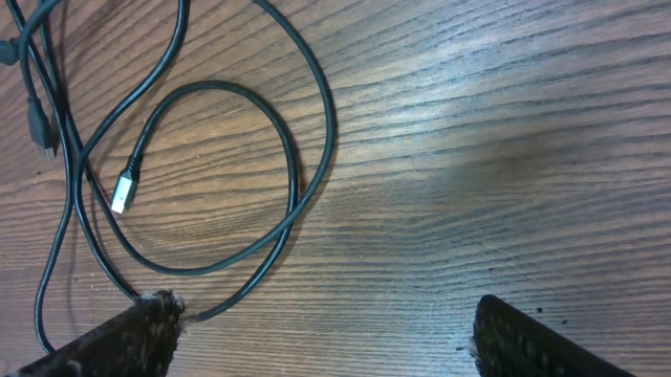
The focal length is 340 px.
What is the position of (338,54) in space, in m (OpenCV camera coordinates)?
(0.003, -0.064, 0.163)

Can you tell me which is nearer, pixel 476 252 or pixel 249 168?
pixel 476 252

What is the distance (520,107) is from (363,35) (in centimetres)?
7.6

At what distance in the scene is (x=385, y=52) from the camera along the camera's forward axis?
0.509ft

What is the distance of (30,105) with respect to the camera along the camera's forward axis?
240 mm

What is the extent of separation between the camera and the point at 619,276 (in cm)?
13.7

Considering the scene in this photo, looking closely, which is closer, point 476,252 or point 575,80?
point 575,80

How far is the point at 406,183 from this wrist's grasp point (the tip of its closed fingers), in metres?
0.084

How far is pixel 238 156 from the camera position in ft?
0.637

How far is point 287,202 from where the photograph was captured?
0.614 ft

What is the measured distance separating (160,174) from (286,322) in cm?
12.3

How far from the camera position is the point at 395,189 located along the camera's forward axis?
0.164 meters

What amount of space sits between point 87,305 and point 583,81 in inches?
13.99

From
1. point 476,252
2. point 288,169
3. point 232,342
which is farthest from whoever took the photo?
point 232,342

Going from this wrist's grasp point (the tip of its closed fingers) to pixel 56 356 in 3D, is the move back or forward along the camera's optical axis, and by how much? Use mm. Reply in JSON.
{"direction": "back", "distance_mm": 33}

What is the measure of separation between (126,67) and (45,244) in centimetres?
17.7

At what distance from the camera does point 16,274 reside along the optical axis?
0.304 meters

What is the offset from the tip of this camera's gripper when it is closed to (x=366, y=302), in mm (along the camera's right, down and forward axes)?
(18, 26, 86)

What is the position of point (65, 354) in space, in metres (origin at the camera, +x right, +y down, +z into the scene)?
(-0.049, 0.031, 0.061)

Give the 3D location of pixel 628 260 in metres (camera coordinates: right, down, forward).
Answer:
(0.118, 0.029, 0.135)

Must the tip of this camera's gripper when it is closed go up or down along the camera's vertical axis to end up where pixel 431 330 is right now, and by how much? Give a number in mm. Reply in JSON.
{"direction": "down", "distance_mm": 37}

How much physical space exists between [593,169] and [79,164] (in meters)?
0.298

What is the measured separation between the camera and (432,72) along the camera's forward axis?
0.149m

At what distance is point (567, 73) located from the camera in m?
0.131

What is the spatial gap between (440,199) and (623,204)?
6.9cm

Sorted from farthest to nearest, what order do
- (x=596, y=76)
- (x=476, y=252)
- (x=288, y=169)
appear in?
(x=288, y=169) > (x=476, y=252) > (x=596, y=76)
